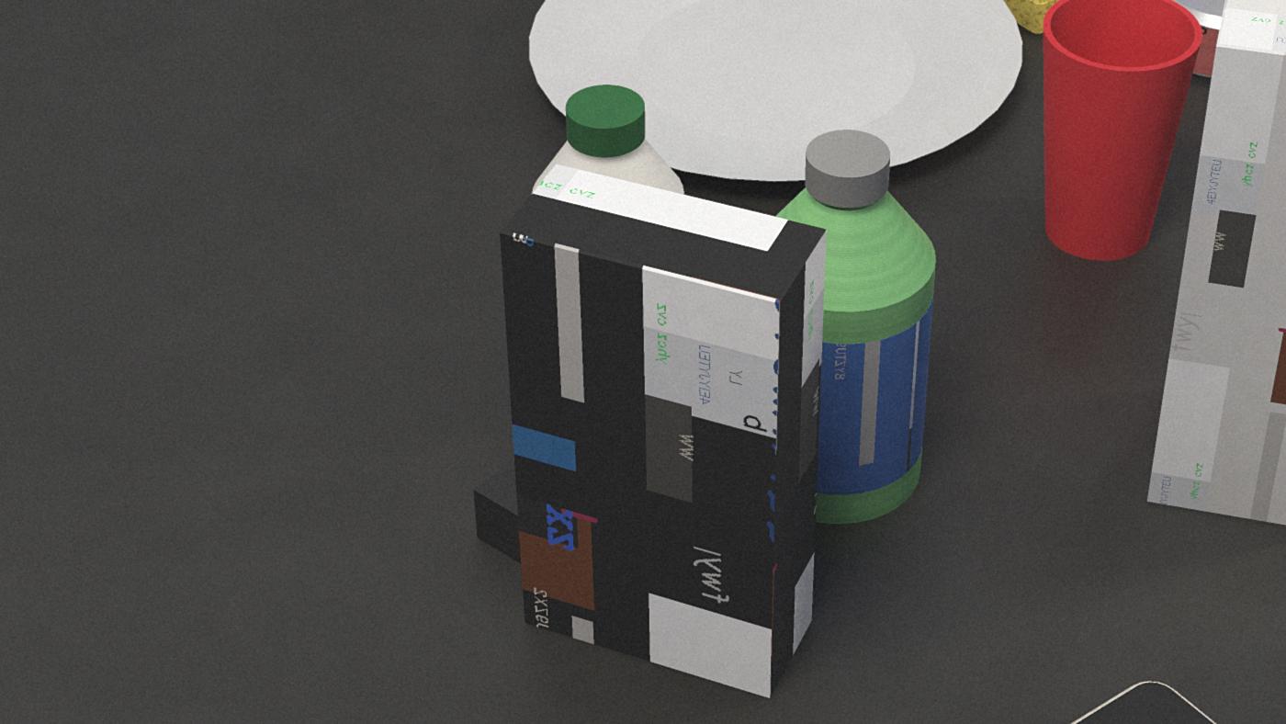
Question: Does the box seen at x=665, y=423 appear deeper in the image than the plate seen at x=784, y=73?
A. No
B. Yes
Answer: A

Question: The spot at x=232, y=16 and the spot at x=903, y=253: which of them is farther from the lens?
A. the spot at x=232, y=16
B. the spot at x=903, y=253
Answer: A

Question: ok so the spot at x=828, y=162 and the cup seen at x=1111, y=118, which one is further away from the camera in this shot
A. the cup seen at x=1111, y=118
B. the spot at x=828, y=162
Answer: A

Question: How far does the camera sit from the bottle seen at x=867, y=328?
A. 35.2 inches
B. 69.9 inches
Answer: A

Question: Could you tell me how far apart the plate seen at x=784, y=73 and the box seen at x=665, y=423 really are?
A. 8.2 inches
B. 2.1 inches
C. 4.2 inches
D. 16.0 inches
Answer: D

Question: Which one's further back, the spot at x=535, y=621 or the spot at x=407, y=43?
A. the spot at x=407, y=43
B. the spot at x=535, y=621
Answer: A

